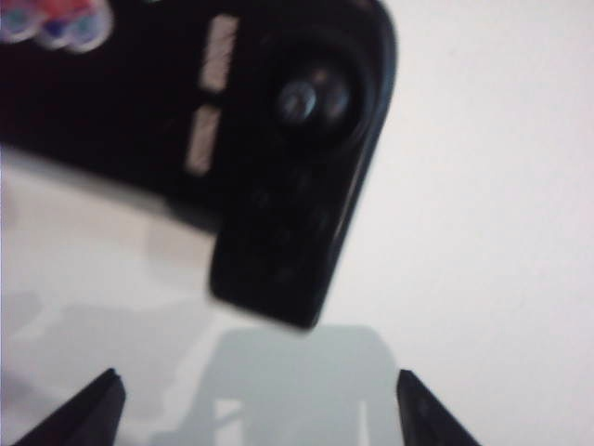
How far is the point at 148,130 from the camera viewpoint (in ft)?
0.447

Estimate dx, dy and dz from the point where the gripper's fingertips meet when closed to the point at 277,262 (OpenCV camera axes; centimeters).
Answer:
(0.1, -2.5, 3.4)

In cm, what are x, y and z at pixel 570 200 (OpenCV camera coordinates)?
(9.3, -0.7, 14.7)

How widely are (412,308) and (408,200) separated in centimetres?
4.6

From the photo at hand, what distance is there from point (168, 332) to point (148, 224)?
53 millimetres

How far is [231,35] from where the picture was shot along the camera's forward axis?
0.403 ft

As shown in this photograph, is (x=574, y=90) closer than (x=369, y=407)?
Yes

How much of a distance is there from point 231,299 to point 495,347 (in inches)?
4.27

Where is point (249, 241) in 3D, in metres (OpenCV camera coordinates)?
(-0.016, 0.006, 0.131)

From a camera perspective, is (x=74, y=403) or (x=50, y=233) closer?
(x=74, y=403)

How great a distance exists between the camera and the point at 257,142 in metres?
0.124

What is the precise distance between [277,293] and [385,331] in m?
0.066

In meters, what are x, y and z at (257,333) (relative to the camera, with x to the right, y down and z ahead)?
(-0.020, 0.050, 0.189)

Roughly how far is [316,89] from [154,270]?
0.119 meters

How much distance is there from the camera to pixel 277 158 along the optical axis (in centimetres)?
12.3

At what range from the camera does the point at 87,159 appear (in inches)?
5.65

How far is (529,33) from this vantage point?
134mm

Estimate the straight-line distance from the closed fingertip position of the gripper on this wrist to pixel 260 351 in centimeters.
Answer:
9.9

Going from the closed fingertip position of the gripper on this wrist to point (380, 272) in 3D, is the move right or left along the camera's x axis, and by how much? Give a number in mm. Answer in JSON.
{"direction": "right", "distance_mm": 40}

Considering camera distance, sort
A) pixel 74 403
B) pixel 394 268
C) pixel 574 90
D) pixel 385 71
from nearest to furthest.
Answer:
pixel 74 403 < pixel 385 71 < pixel 574 90 < pixel 394 268

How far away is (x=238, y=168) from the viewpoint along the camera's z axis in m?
0.128

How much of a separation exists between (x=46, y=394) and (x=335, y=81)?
22.7cm

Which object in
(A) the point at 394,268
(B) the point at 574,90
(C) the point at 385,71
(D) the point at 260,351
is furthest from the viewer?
(D) the point at 260,351

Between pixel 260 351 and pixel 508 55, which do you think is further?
pixel 260 351

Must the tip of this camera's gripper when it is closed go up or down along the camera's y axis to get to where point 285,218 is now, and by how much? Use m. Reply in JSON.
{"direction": "up", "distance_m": 0.038}

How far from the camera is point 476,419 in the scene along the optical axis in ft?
0.597

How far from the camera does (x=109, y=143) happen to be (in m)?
0.140
